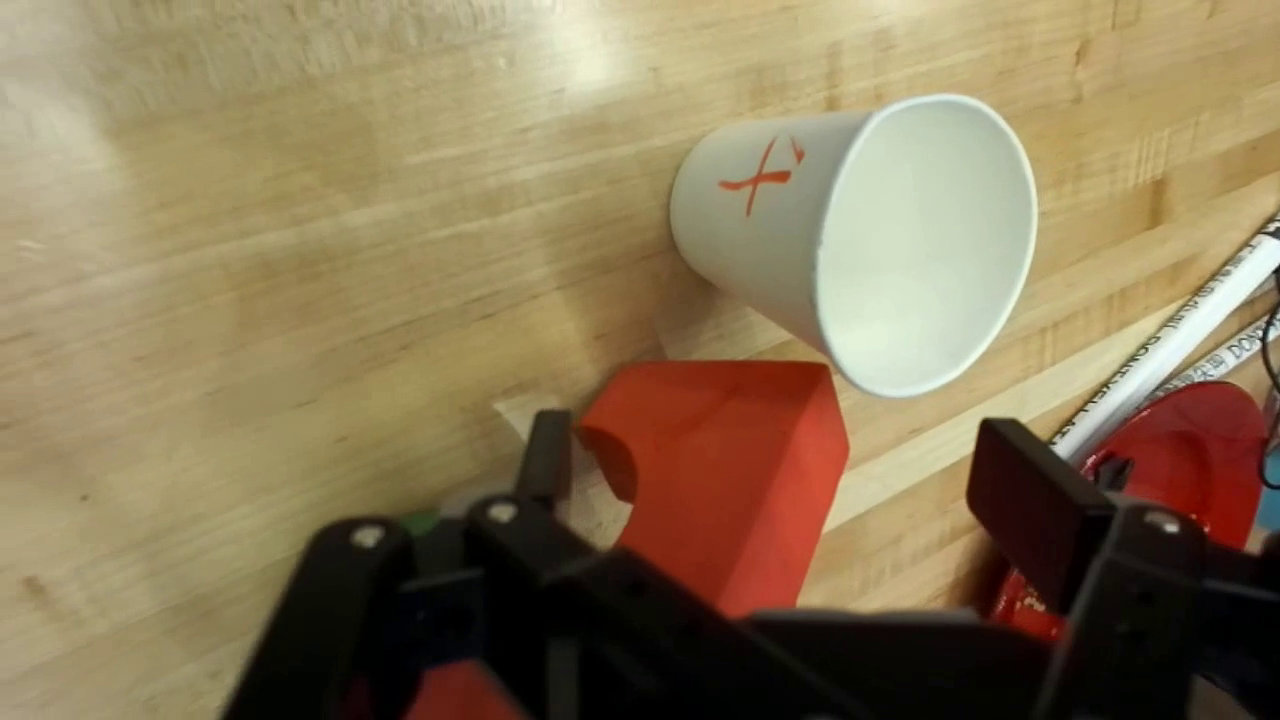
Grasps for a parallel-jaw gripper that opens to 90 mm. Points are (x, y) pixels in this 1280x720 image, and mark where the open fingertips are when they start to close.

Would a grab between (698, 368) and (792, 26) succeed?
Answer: No

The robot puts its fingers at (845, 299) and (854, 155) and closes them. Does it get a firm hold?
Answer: No

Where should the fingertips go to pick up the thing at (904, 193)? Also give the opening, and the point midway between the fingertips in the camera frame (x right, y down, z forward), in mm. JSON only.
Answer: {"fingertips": [[777, 366], [868, 75]], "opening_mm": 90, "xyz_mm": [55, -40, 224]}

